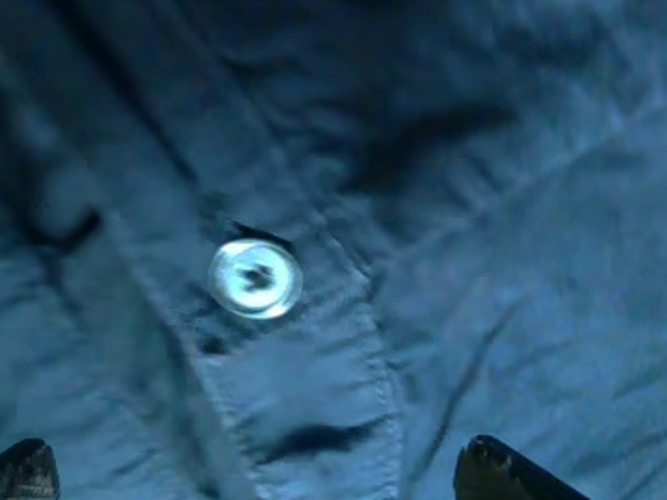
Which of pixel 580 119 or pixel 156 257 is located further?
pixel 580 119

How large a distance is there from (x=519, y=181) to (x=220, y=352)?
8.3cm

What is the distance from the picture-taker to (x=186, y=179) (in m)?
0.125

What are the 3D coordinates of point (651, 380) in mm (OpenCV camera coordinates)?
(97, 40, 198)

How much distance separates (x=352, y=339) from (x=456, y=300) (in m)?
0.029

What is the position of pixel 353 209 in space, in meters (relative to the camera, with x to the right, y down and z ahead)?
(0.004, -0.009, 0.140)

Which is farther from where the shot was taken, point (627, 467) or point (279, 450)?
point (627, 467)

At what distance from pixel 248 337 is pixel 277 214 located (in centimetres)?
3.0

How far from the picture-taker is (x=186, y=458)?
0.148 metres

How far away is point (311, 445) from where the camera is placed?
15.8cm

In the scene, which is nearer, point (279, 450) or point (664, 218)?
point (279, 450)

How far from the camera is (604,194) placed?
0.167 metres

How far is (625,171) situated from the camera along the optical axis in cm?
16.7

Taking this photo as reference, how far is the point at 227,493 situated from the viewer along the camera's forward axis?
15.5 cm

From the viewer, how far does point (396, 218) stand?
0.472ft

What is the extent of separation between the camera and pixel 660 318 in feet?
0.623

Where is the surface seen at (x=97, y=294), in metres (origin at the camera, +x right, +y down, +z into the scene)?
(-0.052, 0.010, 0.126)

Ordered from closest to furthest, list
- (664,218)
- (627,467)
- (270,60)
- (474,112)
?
(270,60) < (474,112) < (664,218) < (627,467)

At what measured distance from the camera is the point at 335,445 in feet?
0.527

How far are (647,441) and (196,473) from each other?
0.148 metres

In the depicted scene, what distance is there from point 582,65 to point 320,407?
104mm

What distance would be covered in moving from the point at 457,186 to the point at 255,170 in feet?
0.161

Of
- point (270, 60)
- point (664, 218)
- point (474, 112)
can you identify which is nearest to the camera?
point (270, 60)
